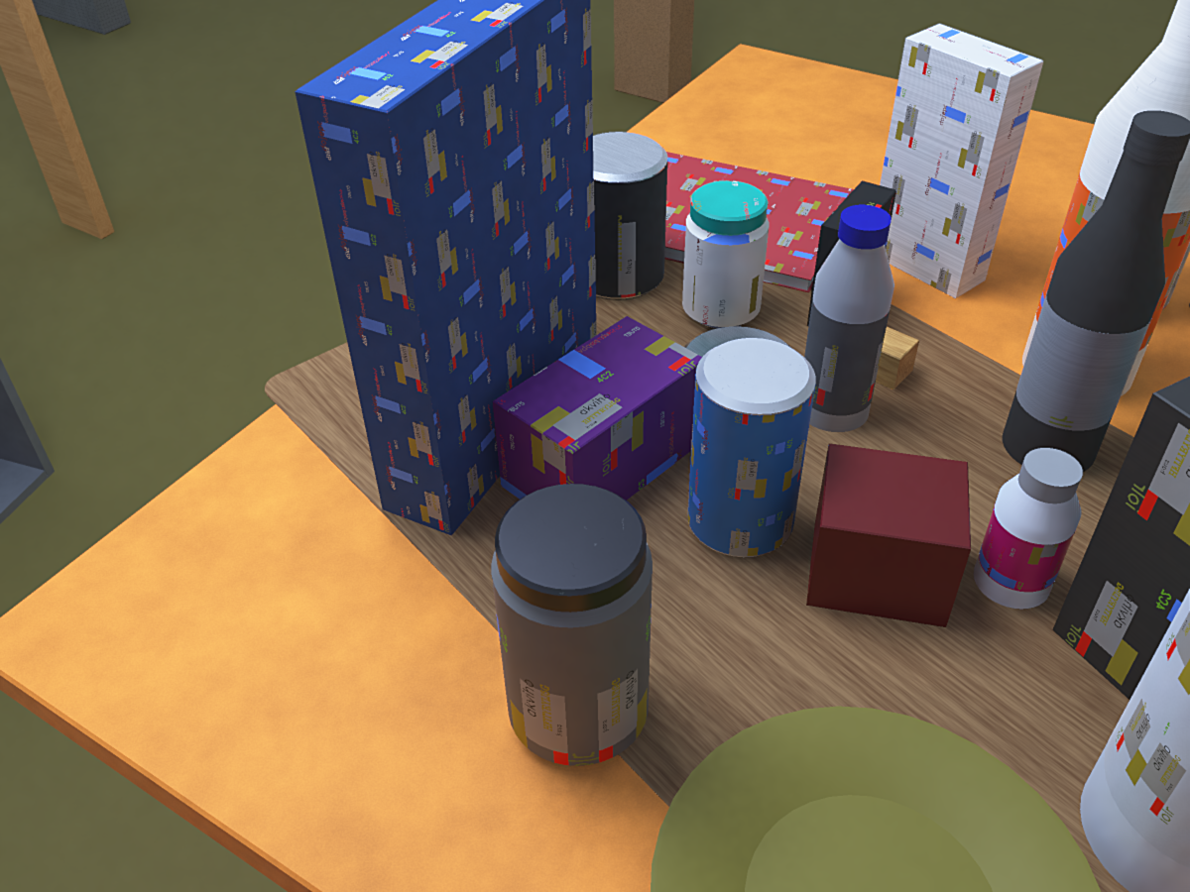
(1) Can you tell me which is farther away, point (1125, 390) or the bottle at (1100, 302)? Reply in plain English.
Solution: It would be point (1125, 390).
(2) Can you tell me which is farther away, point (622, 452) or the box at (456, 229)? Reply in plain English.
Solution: It would be point (622, 452).
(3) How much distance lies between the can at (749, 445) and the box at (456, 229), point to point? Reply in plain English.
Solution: Close to 20 cm.
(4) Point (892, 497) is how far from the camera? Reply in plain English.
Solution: About 61 cm.
